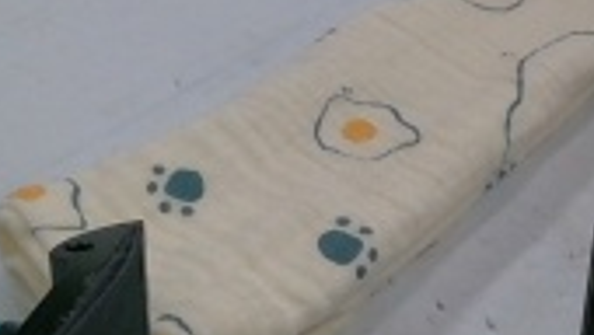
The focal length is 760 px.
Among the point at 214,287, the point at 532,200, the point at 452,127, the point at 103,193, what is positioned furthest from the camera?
the point at 532,200

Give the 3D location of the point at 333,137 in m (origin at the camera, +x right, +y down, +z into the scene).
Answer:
(0.010, -0.008, 0.211)

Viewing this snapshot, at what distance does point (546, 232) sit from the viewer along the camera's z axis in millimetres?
228

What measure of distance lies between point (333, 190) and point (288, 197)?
0.012m

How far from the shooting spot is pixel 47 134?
226 millimetres

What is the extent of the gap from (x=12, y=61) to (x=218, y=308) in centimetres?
13.7

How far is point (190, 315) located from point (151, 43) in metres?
0.139

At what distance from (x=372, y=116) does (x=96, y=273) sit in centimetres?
14.3

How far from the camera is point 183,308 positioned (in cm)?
15.1

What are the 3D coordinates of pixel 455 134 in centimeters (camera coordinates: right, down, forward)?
(4.5, -0.9, 21.4)

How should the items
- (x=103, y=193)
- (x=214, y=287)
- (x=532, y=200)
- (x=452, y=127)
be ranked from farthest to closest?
(x=532, y=200), (x=452, y=127), (x=103, y=193), (x=214, y=287)

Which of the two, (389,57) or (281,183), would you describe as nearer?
(281,183)

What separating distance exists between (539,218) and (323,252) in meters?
0.089

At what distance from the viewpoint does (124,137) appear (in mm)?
229

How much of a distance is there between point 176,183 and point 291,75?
0.058m

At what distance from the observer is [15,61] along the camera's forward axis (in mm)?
247

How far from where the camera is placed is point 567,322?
0.669 feet

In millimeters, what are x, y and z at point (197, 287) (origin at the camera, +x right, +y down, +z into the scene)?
(-21, 25, 157)

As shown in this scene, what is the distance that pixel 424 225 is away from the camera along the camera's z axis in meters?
0.195

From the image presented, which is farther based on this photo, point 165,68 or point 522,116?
point 165,68

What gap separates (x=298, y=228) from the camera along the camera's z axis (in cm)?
18.0

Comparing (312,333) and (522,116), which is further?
(522,116)

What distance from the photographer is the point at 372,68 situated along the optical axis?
235 millimetres
